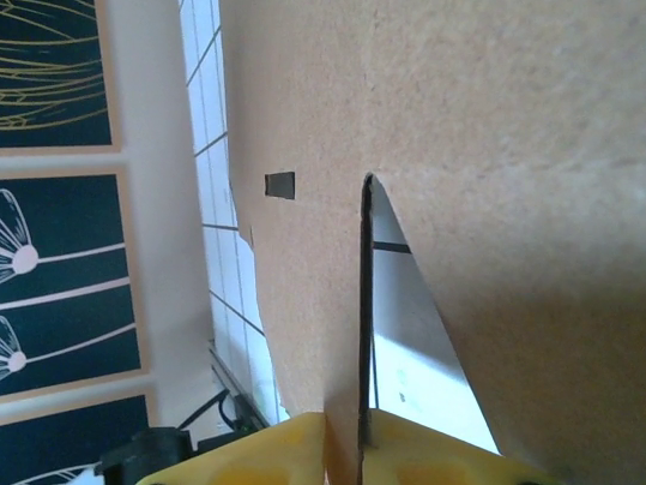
Tell me the distance between the camera and point (219, 423). (in centimeters) Round it. Leave out the unit.
Answer:
77
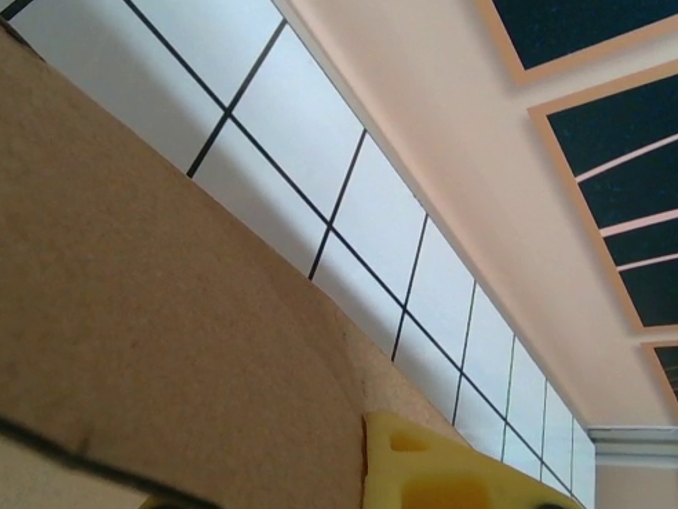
Tell me the distance between the camera and point (624, 288). (in centimeters) Round it. Leave out the unit.
Answer:
54
